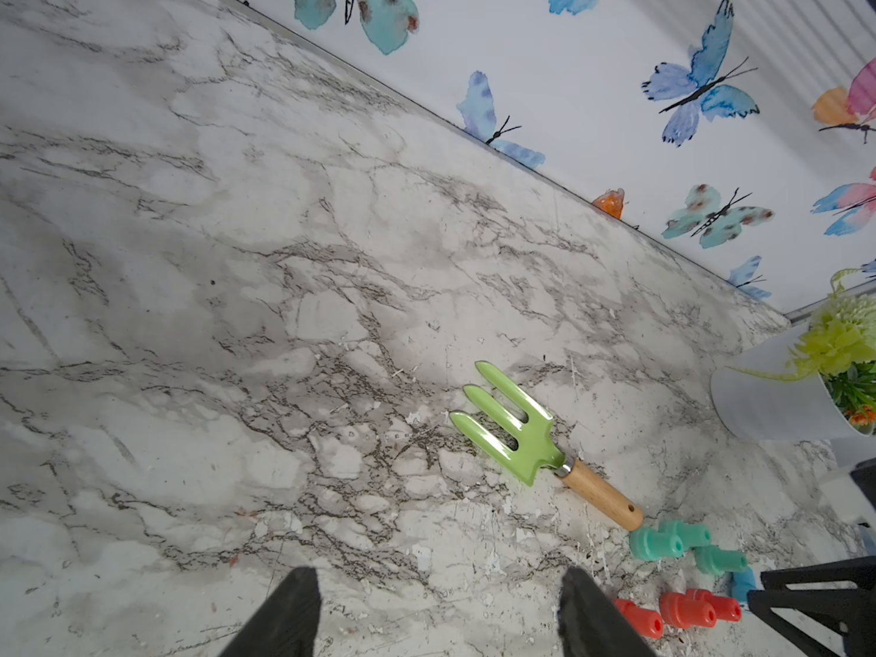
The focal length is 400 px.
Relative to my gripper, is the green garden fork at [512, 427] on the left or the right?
Right.
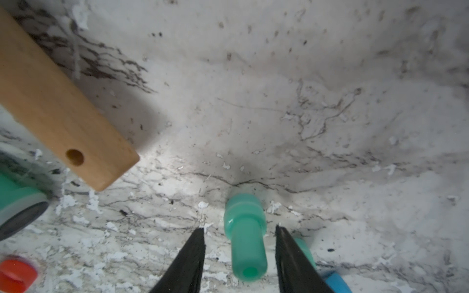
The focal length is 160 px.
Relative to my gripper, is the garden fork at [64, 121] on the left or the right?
Left.
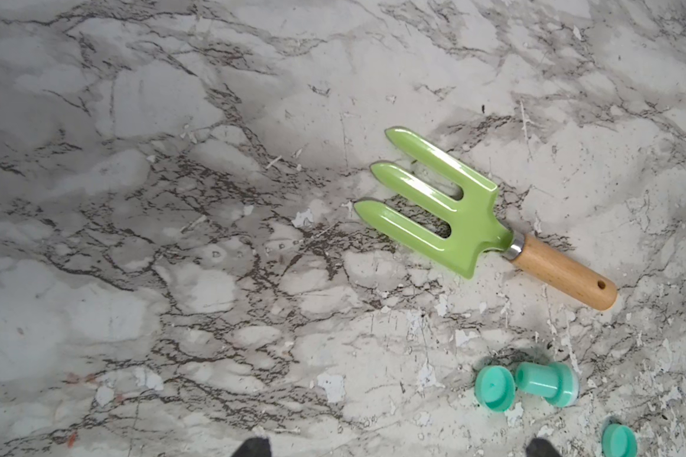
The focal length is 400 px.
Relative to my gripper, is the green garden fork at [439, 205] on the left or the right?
Right.
